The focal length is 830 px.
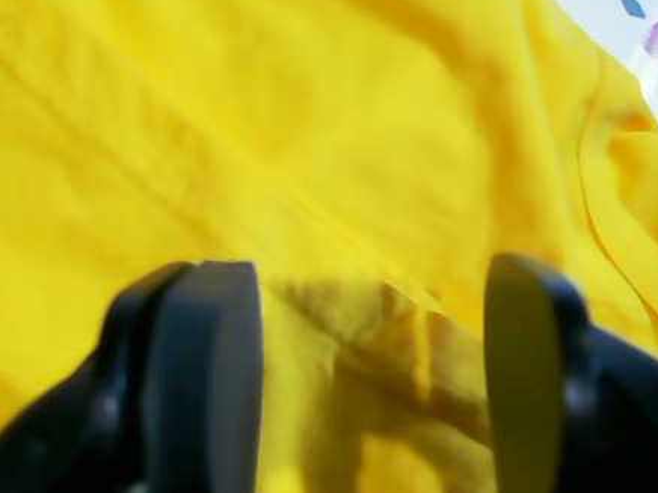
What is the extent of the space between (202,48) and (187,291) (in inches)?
6.08

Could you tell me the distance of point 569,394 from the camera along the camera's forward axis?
3.37 inches

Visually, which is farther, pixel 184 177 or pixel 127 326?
pixel 184 177

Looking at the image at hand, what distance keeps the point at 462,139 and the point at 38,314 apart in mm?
121

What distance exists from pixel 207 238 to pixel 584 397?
5.05 inches

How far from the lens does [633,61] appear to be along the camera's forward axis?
0.935 feet

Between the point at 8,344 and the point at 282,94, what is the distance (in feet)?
0.320

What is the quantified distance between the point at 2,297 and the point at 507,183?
0.437ft

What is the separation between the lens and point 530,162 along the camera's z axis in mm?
227

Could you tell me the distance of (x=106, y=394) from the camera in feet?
0.285

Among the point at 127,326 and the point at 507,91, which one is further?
the point at 507,91

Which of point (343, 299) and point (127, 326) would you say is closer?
point (127, 326)

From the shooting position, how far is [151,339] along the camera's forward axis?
0.299ft

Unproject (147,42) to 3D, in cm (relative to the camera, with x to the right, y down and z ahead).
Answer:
(-4.9, -5.4, 23.4)

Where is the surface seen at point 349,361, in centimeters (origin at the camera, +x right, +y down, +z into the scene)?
(0.5, 2.8, 20.0)

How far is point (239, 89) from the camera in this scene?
0.762 feet

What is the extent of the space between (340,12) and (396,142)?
0.045m

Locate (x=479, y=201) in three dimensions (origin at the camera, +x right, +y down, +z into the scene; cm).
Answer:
(4.0, -1.2, 22.3)

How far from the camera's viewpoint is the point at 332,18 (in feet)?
0.807

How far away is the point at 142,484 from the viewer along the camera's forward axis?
0.088 metres

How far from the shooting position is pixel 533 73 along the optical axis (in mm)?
245
